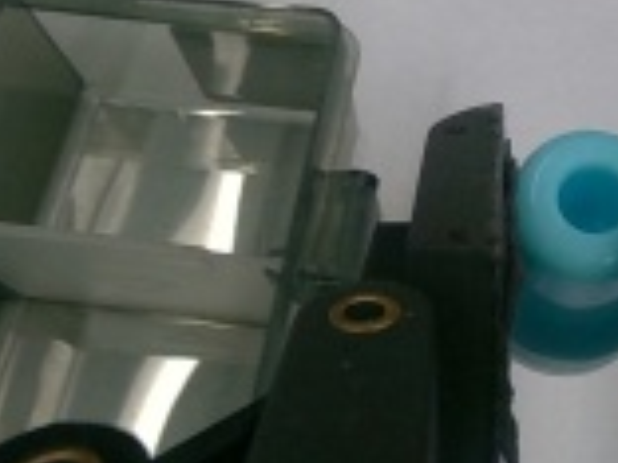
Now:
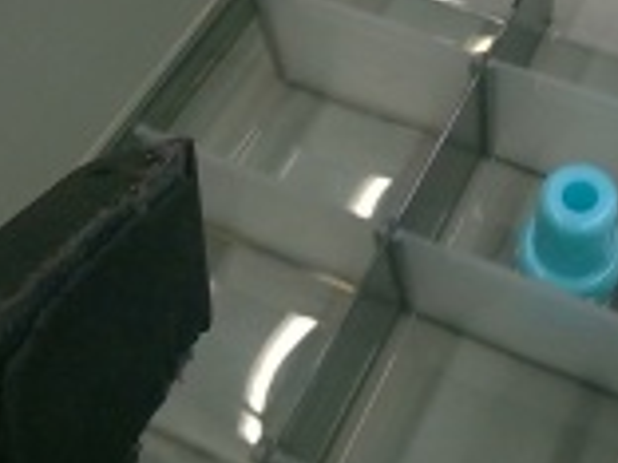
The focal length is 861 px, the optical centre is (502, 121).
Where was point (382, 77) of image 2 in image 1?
out of view
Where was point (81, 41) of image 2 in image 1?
out of view
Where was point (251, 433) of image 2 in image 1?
out of view
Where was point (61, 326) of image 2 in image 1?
on the gripper
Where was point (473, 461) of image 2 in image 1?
out of view
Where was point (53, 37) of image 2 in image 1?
out of view
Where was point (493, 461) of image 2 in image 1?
out of view
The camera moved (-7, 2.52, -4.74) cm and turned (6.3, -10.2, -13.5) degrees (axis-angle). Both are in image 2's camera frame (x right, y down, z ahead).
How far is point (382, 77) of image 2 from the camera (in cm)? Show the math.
Match in image 1: out of view, so can't triangulate
Depth by eye ≈ 22.2 cm
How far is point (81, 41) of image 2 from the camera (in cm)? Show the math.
Match in image 1: out of view, so can't triangulate
Depth by eye ≈ 25.2 cm
